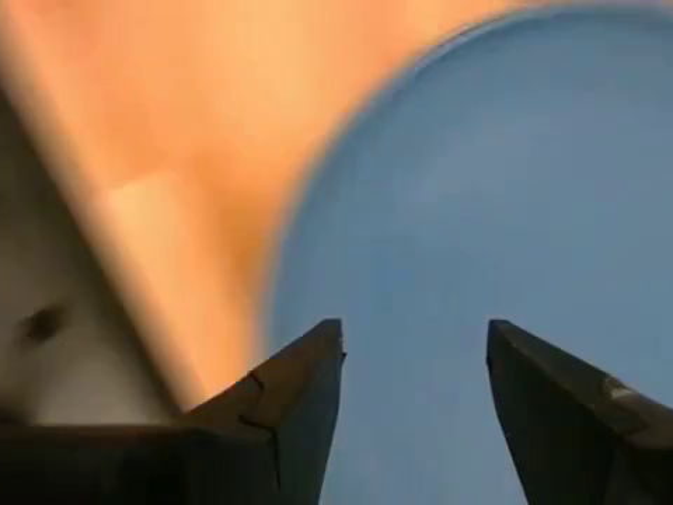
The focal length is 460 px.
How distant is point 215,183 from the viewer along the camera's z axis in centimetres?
18.6

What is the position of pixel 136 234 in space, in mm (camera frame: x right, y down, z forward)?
(-80, -7, 188)

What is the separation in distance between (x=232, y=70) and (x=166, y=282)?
8.9 centimetres

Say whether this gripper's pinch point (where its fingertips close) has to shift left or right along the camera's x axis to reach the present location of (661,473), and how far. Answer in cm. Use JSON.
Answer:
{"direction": "right", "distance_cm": 1.7}

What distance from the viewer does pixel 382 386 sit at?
204 mm

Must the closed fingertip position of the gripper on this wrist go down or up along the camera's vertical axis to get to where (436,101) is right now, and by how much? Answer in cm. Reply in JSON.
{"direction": "up", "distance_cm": 8.1}

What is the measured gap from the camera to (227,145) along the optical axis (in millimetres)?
184

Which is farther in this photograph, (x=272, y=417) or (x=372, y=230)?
(x=372, y=230)

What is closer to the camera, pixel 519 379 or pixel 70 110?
pixel 519 379

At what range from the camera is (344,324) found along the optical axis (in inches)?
7.76

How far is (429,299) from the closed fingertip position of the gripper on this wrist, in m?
0.093

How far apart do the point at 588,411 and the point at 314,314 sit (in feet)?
0.466

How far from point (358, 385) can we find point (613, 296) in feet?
0.414

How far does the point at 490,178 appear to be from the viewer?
0.190m

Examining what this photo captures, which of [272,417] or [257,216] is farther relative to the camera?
[257,216]

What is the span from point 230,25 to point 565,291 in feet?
0.593

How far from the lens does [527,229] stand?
195mm

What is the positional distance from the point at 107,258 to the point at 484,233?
157mm

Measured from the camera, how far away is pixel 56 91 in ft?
0.583

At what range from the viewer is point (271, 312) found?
0.642ft

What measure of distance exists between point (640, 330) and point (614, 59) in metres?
0.125

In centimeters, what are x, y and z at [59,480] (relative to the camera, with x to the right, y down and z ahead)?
(-2.2, 1.8, 3.7)

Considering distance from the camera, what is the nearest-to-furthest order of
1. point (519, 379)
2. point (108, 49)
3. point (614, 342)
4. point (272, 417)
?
point (272, 417) → point (519, 379) → point (108, 49) → point (614, 342)

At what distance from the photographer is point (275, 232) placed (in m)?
0.190

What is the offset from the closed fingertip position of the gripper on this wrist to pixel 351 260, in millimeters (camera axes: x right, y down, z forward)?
(-13, -16, 85)

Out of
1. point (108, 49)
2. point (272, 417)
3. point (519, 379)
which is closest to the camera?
point (272, 417)

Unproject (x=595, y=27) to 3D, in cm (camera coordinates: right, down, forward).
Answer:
(10.8, -9.4, 18.0)
